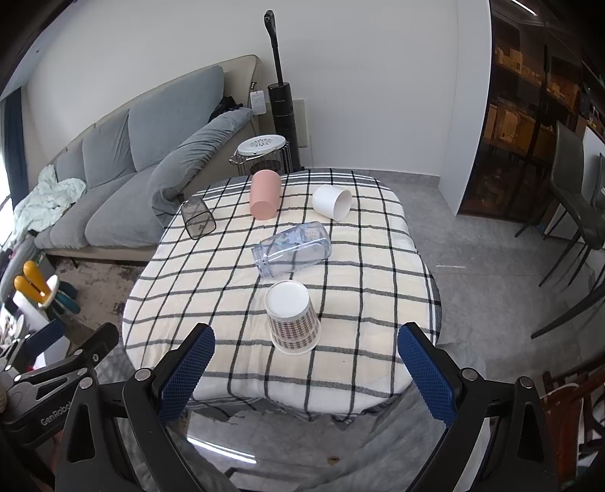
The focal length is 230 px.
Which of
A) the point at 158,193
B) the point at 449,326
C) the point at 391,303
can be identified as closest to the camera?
the point at 391,303

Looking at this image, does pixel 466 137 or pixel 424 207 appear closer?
pixel 466 137

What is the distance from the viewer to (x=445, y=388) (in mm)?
61

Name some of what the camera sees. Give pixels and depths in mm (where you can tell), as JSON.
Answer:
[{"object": "table", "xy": [204, 287], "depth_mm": 406}, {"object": "clear plastic cup", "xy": [291, 249]}, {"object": "checked paper cup", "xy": [293, 320], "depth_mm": 255}, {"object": "pink cup", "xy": [264, 194], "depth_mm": 486}, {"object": "white cup", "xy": [332, 201], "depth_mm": 449}, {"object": "smoky grey cup", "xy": [197, 218]}]

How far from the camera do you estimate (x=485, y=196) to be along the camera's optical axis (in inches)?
45.07

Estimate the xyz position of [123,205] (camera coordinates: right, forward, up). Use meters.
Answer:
(-0.864, 0.842, 0.261)

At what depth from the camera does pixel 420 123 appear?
45.29 inches

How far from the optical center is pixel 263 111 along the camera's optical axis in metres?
1.098

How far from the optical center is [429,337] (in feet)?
0.996

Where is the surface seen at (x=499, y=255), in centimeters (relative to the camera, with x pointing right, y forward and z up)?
(113.0, 99.8, 2.5)

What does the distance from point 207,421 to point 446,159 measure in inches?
75.35

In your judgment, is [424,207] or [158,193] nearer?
[158,193]

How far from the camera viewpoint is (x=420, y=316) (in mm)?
329

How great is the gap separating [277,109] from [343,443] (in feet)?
4.743

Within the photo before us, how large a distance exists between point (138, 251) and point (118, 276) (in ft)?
1.621

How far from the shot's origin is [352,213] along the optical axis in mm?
509

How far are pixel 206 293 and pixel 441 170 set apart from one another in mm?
1646

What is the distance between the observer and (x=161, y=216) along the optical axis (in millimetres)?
664
